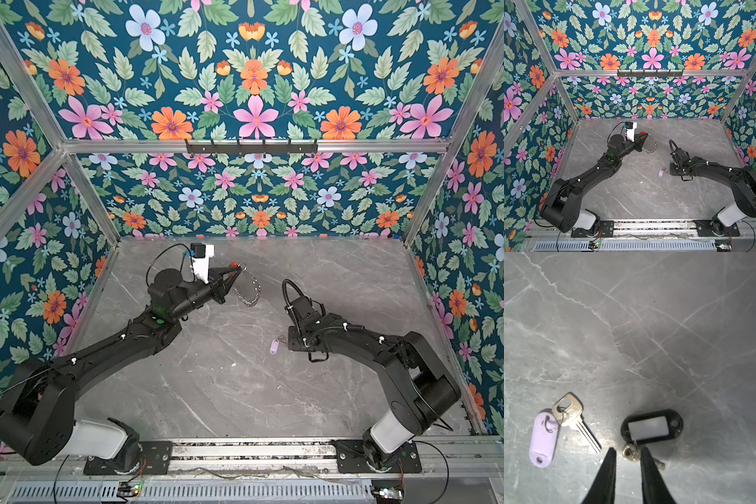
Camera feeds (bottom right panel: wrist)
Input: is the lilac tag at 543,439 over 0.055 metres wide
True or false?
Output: False.
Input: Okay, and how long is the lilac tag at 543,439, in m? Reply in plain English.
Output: That's around 0.050 metres.
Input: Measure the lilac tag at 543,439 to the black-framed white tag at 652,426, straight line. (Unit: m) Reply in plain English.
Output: It's about 0.093 metres.
